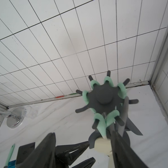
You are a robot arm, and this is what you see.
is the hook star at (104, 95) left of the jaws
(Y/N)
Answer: N.
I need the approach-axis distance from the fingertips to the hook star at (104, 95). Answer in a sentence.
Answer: Along the tool axis, the hook star at (104, 95) sits beyond the tool tip by 0.068 metres.
